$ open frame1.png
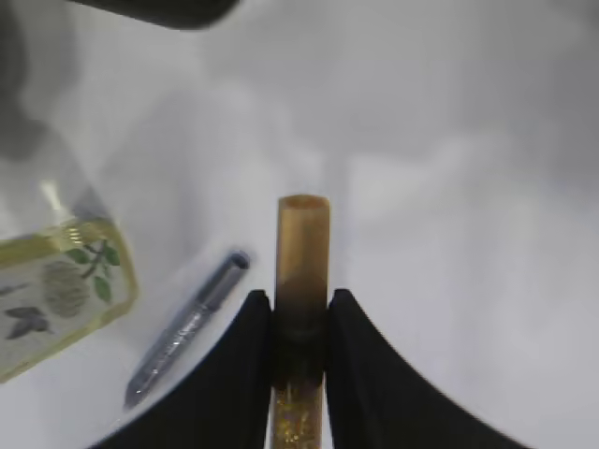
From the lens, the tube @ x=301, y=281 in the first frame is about 10.5 centimeters away.
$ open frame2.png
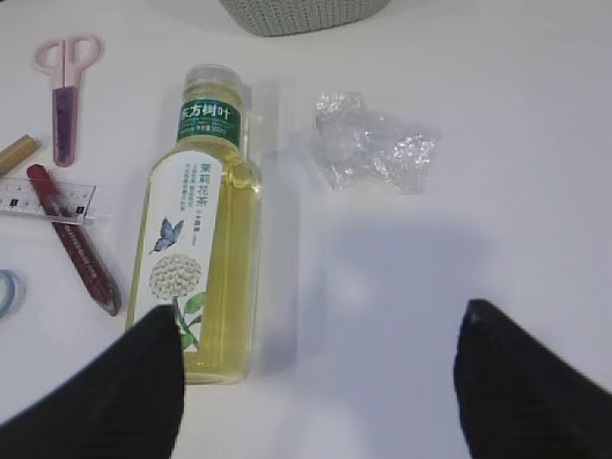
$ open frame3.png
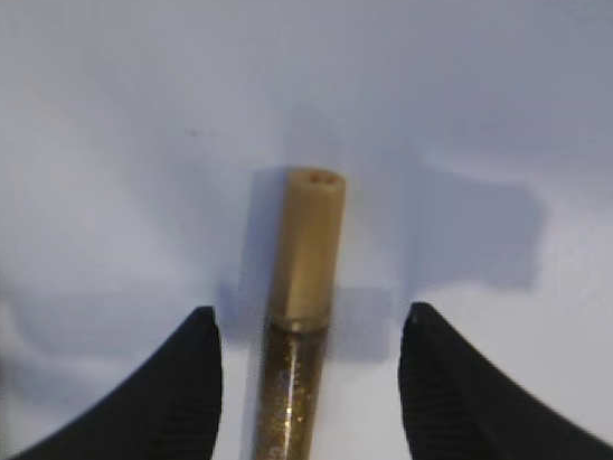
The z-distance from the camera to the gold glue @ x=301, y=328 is 11.6 centimeters.
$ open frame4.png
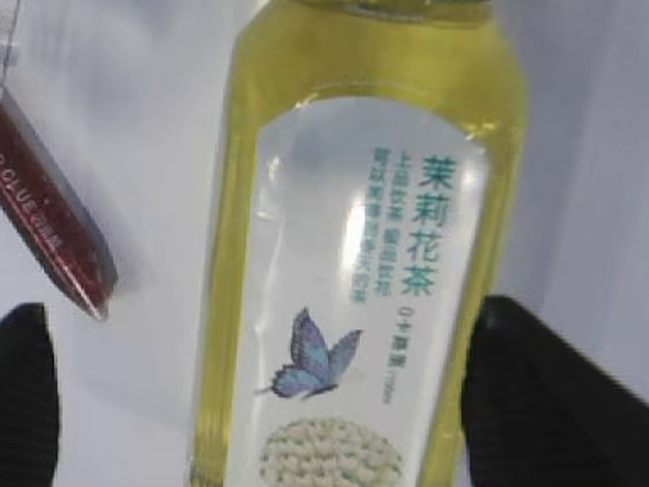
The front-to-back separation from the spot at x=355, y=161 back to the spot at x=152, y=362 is 8.9 centimeters.
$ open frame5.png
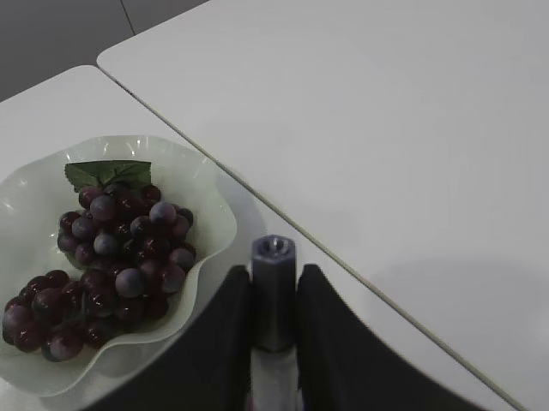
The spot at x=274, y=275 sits 10.4 centimeters from the camera.
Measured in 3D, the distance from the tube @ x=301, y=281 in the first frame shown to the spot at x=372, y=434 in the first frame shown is 4.6 centimeters.
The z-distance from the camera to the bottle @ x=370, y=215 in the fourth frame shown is 15.5 centimeters.
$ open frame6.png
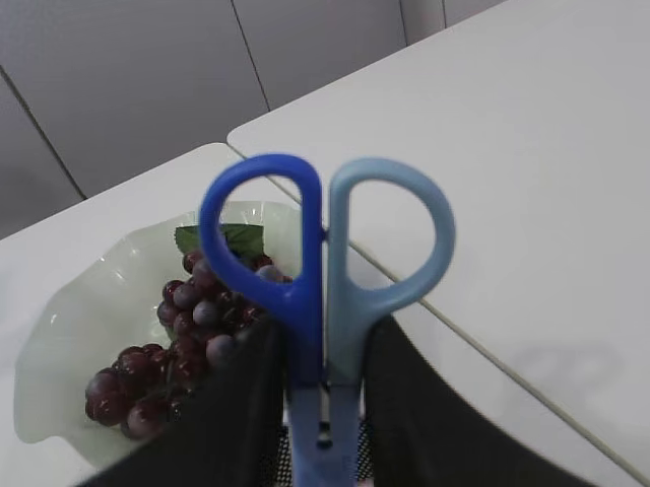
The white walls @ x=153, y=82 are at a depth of 96.0 centimeters.
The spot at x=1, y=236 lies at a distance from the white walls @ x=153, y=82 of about 39.8 centimeters.
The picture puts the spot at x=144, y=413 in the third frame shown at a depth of 7.9 centimeters.
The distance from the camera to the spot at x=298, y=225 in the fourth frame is 15.7 centimeters.
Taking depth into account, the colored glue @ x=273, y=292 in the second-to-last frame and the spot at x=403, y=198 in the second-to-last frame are 28.3 centimeters apart.
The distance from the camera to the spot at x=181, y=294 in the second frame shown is 30.6 centimeters.
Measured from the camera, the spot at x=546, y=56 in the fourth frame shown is 20.6 centimeters away.
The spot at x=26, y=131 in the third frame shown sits 11.5 centimeters from the camera.
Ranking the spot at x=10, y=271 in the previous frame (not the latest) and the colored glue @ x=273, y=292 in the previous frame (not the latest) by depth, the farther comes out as the spot at x=10, y=271 in the previous frame (not the latest).
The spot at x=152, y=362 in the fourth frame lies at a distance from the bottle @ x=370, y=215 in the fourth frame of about 11.1 centimeters.
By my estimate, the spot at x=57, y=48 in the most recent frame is 85.5 centimeters from the camera.
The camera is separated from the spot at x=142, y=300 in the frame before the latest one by 28.1 centimeters.
